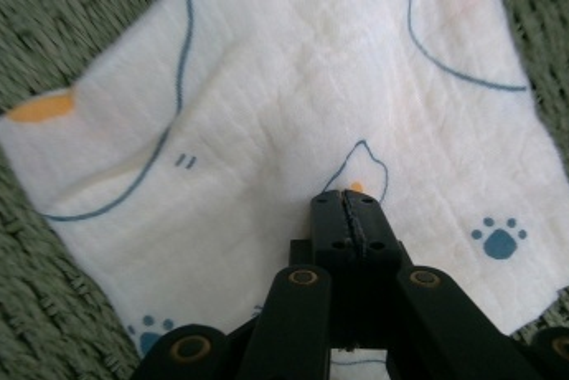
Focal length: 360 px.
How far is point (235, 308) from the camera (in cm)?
10.6
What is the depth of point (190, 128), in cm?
10.8
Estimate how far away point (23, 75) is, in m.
0.106
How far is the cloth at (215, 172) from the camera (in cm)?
11.1
